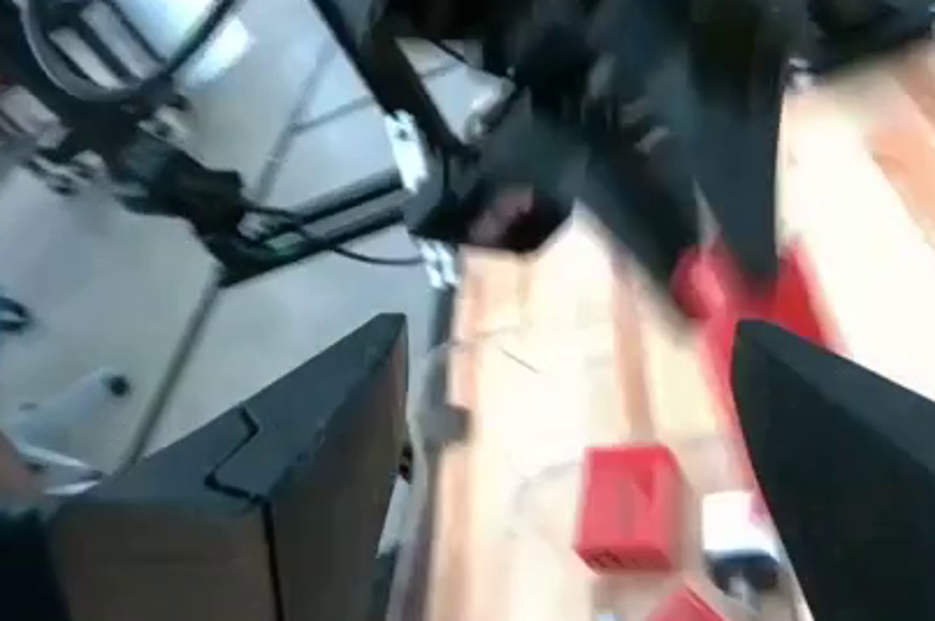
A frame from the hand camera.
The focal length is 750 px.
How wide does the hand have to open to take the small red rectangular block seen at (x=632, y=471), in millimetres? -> 49 mm wide.
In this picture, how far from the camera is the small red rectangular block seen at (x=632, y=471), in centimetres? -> Approximately 38.2 cm.
